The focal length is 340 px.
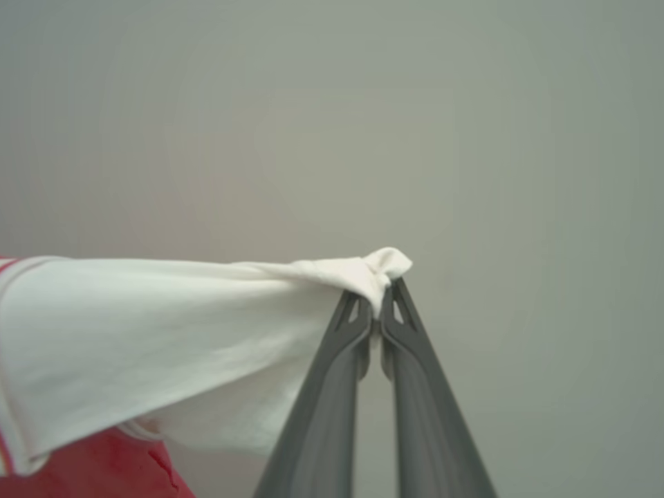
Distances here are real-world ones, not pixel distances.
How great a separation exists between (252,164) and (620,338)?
0.867 feet

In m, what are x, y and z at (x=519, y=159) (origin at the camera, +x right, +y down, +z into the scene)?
(0.133, -0.063, 0.229)

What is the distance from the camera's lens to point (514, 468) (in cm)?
25.4

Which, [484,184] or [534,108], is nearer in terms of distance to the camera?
[484,184]

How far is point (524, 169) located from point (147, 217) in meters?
0.262

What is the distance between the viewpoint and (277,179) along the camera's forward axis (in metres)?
0.220

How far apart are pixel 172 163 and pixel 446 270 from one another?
191 millimetres

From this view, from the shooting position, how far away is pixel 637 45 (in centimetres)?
23.6

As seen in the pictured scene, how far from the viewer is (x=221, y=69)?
277 mm

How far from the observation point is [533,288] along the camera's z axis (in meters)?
0.205

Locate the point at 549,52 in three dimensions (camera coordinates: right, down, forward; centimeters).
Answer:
(17.2, -15.6, 25.1)

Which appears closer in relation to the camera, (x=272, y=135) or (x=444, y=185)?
(x=444, y=185)

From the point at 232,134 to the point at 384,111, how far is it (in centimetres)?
11.8

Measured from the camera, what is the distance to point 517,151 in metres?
0.234

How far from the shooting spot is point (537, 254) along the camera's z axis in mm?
198

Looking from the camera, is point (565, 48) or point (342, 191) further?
point (565, 48)

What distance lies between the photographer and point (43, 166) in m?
0.250
